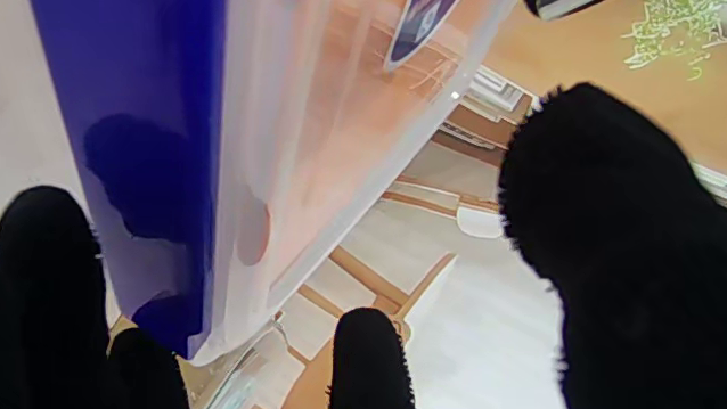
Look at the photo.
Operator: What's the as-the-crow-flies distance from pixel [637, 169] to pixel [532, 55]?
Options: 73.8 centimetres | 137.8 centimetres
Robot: 73.8 centimetres
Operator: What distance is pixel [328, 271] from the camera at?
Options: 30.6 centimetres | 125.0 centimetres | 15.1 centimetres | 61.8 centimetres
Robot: 61.8 centimetres
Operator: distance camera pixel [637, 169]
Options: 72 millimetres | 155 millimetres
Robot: 72 millimetres
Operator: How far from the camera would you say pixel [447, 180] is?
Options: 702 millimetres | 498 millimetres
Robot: 702 millimetres
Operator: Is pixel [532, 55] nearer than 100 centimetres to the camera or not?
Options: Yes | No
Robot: Yes
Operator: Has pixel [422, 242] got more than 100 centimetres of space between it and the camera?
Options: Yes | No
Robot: No
